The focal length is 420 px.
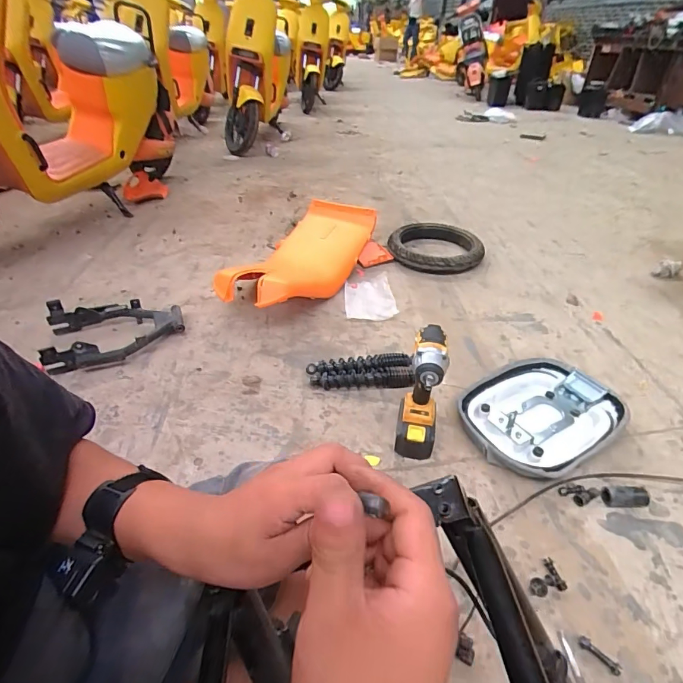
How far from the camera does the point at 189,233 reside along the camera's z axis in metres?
1.737

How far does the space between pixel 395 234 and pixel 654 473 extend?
1.121 m

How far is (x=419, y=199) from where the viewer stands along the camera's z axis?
217.3 centimetres

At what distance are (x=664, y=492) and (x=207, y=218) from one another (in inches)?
70.90

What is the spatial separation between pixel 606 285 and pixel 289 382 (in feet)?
4.028

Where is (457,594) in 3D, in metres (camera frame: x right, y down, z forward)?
(0.181, 0.394, 0.647)

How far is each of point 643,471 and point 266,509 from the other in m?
0.903

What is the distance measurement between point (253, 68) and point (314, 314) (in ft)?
6.280

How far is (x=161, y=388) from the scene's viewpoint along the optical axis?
3.318 ft

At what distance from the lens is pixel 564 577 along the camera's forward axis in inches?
26.85

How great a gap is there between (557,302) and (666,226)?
43.72 inches

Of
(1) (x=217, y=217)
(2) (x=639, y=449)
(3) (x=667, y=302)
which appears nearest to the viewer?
(2) (x=639, y=449)

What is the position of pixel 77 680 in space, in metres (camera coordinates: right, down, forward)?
(-0.226, 0.291, 0.356)

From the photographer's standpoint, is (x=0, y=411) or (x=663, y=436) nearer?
(x=0, y=411)

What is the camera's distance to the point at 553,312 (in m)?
1.350

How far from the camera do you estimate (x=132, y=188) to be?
6.662 ft

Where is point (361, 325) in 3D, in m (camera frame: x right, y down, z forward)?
(0.062, -0.048, 1.256)

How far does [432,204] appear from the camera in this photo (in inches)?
85.66

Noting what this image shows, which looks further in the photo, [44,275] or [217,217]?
[217,217]

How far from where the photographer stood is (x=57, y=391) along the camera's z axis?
0.386 metres

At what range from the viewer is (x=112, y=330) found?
1.199 meters

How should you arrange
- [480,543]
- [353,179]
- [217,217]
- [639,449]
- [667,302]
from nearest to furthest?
1. [480,543]
2. [639,449]
3. [667,302]
4. [217,217]
5. [353,179]
